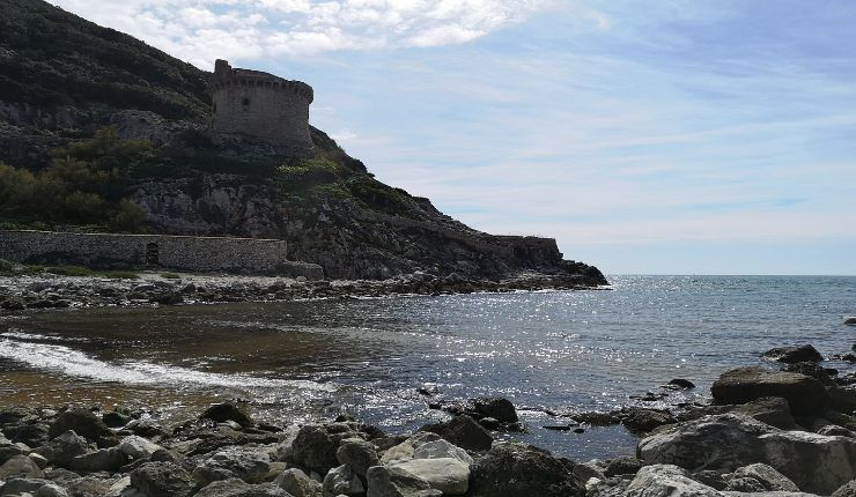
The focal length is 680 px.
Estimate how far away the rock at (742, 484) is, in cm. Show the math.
Edges: (725, 483), (765, 487)
Physical size ≈ 37.5 cm
Size in the image = sqrt((765 - 725)^2 + (487 - 483)^2) = 40 px
Distance from the camera = focal length * physical size / size in the image = 680 * 37.5 / 40 = 637.5 cm
